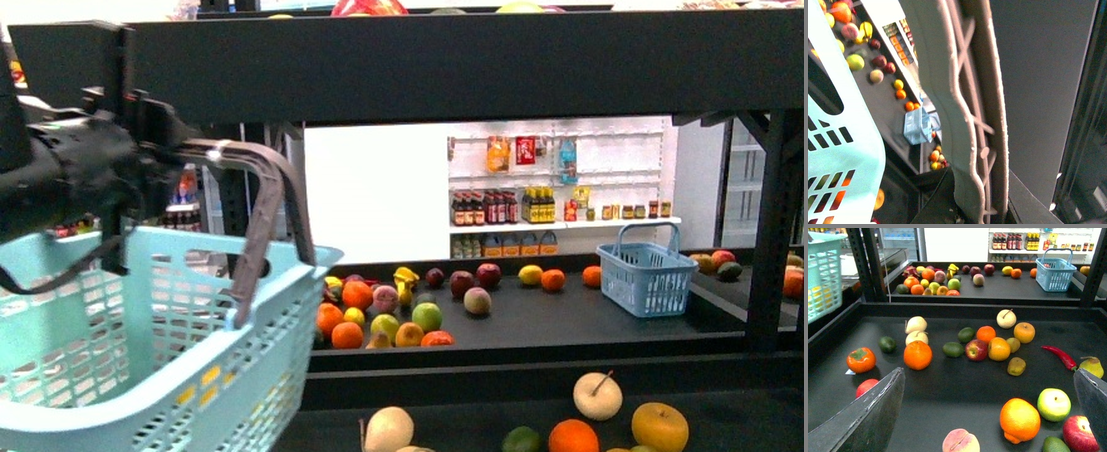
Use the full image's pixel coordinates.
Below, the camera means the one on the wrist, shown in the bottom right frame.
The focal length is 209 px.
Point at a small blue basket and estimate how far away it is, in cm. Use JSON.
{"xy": [1056, 274], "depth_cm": 131.3}
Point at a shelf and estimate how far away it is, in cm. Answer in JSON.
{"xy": [960, 384], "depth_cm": 66.4}
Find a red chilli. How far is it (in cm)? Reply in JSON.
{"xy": [1065, 358], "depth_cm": 74.6}
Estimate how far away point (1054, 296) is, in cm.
131.5
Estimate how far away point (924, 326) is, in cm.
88.4
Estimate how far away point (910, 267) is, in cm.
147.4
